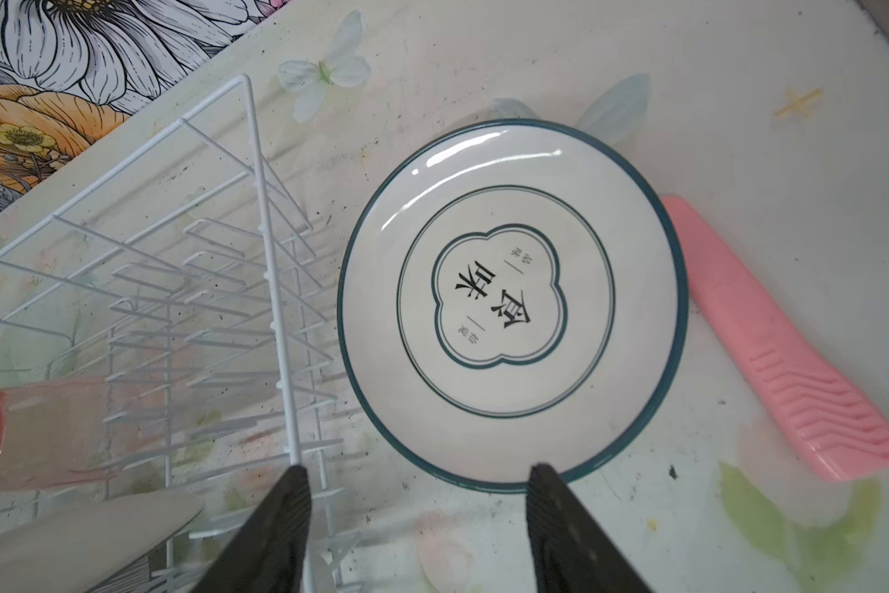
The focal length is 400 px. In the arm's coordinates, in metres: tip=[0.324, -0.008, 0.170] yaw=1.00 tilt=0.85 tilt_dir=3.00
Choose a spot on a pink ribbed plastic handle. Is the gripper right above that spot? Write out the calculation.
Pink ribbed plastic handle: at (780, 352)
Where the gripper would land: (521, 427)
Gap right in the image ≈ 0.120 m
Gap up in the image ≈ 0.034 m
Image right, in the arm's axes = (cos(yaw), sin(yaw)) = (cos(1.00), sin(1.00)) = (0.540, 0.841)
Image up, in the arm's axes = (-sin(yaw), cos(yaw)) = (-0.841, 0.540)
Move = gap right * image right + gap up * image up = 0.120 * (0.540, 0.841) + 0.034 * (-0.841, 0.540) = (0.036, 0.119) m
Goal = tip + move = (0.324, -0.008) + (0.036, 0.119) = (0.360, 0.111) m
Distance to move = sqrt(0.036^2 + 0.119^2) = 0.124 m
Lined up (within 0.02 m)? 0.124 >= 0.02, so no
